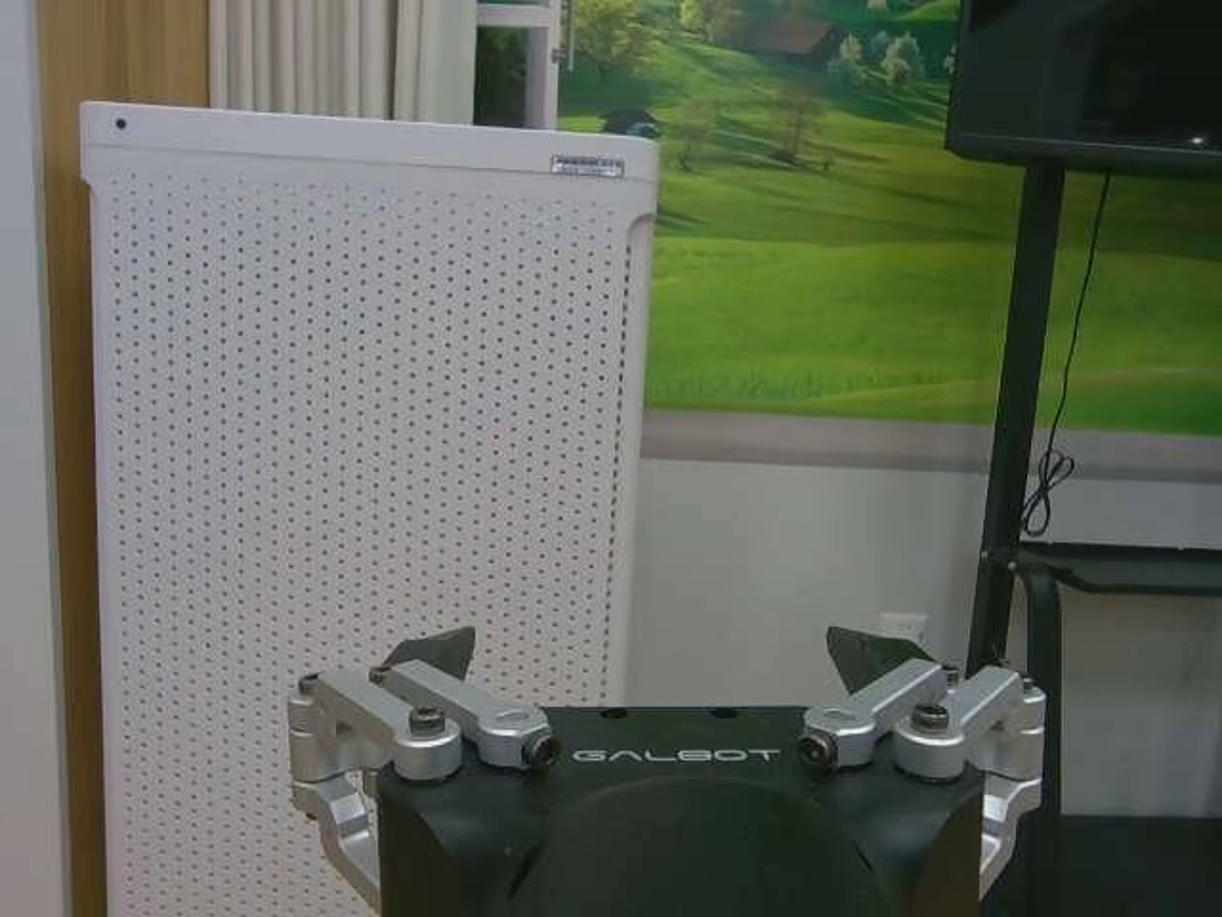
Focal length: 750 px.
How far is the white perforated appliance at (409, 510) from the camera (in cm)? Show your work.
Physical span ~ 53.7 cm
Edges: (100, 510), (631, 510)
Apparent span = 631 - 100 = 531 px
Depth = focal length * physical span / apparent span = 750 * 53.7 / 531 = 75.8 cm
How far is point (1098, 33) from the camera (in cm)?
96.0
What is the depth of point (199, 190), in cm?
71.6
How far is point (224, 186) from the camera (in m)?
0.716
